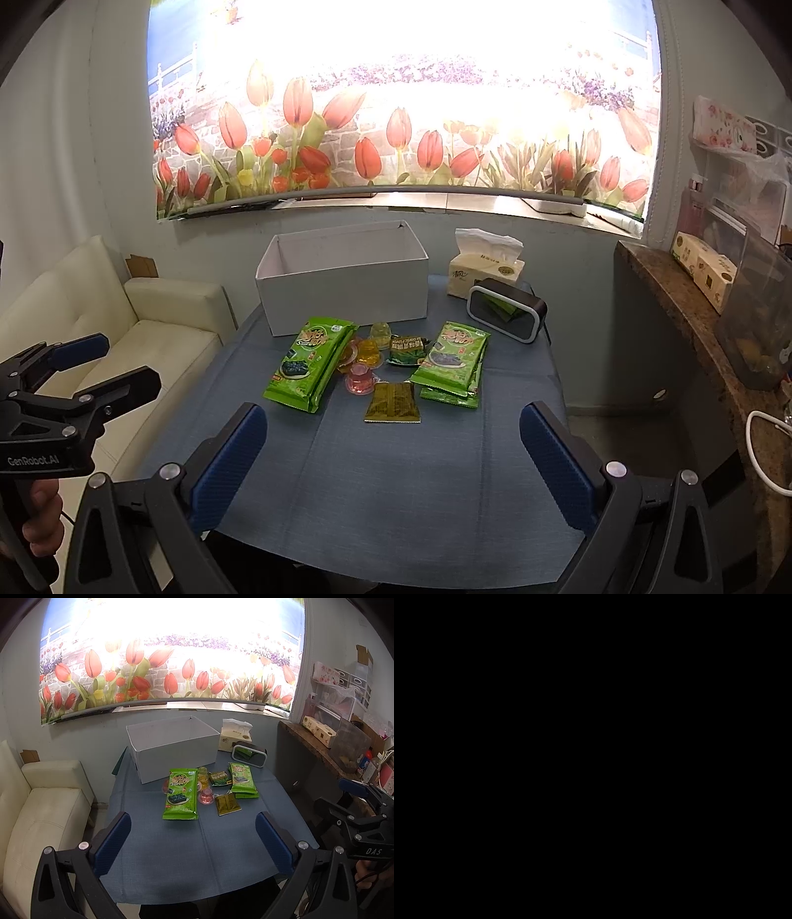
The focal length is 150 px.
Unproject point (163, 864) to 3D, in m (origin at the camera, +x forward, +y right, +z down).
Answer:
(0.273, -0.066, 0.204)

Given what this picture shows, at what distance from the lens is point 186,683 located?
604 mm

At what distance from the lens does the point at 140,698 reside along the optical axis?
595 mm

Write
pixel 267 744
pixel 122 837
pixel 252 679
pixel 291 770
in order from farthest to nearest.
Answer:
pixel 291 770 > pixel 267 744 > pixel 252 679 > pixel 122 837

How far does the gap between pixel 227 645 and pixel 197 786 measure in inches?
24.88

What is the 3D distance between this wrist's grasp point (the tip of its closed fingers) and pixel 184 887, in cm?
23.1

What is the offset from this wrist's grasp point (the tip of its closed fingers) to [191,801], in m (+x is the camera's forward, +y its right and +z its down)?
(0.234, -0.008, 0.044)

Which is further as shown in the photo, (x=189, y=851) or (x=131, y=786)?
(x=131, y=786)

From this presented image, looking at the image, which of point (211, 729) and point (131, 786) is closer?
point (131, 786)

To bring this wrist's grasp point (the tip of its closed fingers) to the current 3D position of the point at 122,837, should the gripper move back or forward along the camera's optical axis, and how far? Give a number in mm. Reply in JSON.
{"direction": "back", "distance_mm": 42}

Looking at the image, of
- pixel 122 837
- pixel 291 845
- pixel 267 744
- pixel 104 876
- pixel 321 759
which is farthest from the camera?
pixel 267 744

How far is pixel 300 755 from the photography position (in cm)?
101.7

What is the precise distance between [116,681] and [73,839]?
811 mm

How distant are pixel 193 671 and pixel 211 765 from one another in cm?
42.3

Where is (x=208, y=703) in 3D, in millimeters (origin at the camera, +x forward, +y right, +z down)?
(802, 78, -366)

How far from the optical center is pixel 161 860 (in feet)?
0.915

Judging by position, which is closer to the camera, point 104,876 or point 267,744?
point 104,876

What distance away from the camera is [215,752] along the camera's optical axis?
1.792 feet

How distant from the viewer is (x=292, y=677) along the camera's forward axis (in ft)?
2.125

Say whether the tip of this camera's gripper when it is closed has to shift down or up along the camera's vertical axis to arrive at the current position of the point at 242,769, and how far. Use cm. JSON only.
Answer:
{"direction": "up", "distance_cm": 3.0}

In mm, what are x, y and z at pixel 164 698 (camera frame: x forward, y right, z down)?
(624, -136, -318)

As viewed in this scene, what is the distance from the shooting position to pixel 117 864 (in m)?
0.251

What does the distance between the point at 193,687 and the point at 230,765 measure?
0.395 metres

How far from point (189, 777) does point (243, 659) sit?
623 mm

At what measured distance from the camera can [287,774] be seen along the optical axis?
1.132m

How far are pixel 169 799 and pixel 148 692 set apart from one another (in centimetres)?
49.0

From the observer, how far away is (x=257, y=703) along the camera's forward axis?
0.746m
